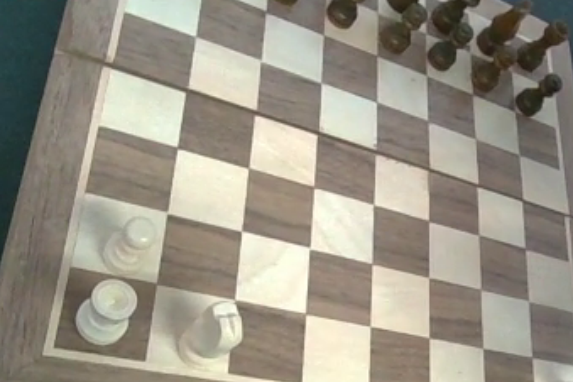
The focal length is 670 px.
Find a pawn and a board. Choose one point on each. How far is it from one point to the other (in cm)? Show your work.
Pawn: pixel (396, 36), depth ≈ 34.1 cm
Board: pixel (389, 222), depth ≈ 31.1 cm
Gap across the image ≈ 9.9 cm
Depth gap = 34.1 − 31.1 = 3.0 cm
Total distance = √(gap across the image² + depth gap²) = √(9.9² + 3.0²) = 10.3 cm
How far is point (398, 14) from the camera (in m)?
0.360
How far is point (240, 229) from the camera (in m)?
0.272
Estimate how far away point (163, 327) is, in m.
0.244
